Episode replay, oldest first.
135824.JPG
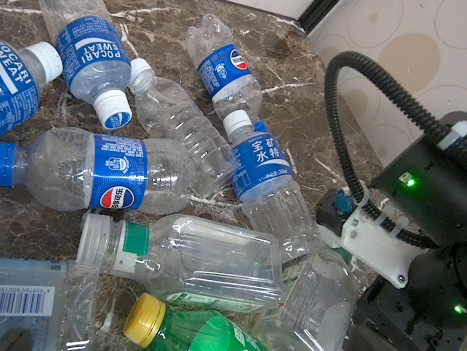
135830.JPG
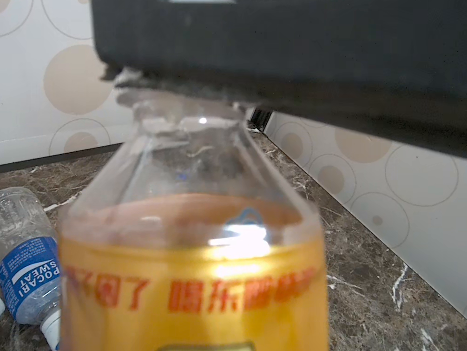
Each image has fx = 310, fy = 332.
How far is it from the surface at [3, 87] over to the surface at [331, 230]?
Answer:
about 52.6 centimeters
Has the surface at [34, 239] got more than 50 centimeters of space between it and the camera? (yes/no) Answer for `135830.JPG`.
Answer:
no
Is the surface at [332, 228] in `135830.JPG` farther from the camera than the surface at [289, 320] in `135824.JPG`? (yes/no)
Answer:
yes
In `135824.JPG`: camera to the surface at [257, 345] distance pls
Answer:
about 23.6 centimeters
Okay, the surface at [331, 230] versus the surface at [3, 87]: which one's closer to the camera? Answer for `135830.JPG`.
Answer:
the surface at [3, 87]
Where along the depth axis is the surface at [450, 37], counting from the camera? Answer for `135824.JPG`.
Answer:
about 57.9 centimeters
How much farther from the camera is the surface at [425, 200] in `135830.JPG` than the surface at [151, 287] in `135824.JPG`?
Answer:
34.5 centimeters
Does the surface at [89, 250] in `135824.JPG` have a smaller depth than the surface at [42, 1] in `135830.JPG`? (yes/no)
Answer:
yes
